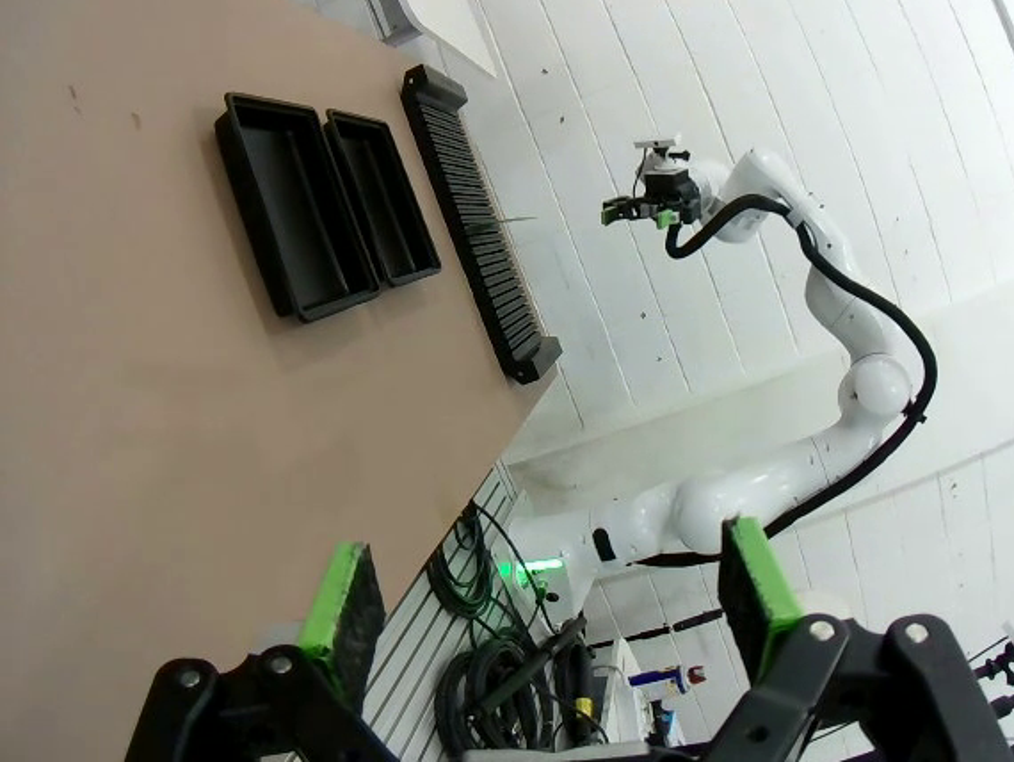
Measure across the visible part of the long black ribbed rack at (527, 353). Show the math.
True size ≈ 47.2 cm
Edges: (421, 67), (538, 379)
Size in the image = sqrt((538 - 421)^2 + (379 - 67)^2) = 333 px
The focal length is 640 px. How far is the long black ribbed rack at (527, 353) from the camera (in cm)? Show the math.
Distance = focal length * true size / size in the image = 640 * 47.2 / 333 = 90.7 cm
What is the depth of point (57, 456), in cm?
23.8
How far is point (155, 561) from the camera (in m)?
0.276
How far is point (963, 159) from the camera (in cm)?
180.3
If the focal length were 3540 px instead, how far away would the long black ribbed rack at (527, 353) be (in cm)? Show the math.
Distance = focal length * true size / size in the image = 3540 * 47.2 / 333 = 501.8 cm
